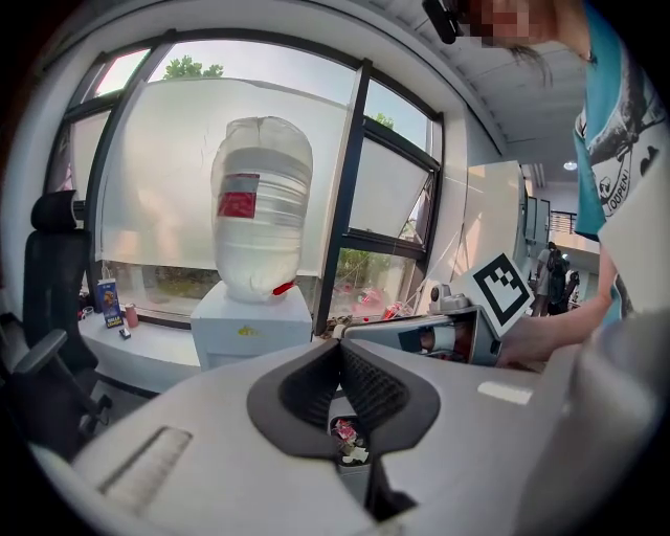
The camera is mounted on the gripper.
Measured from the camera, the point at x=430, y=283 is 1.25 metres away.
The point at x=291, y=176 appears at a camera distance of 0.33 metres.
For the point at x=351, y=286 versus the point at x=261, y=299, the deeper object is the point at x=351, y=286.
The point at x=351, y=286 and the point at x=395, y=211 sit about 0.73 metres from each other.
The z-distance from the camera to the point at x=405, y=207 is 1.24 metres.
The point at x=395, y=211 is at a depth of 1.20 metres.
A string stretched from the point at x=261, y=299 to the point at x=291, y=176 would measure 0.31 metres.
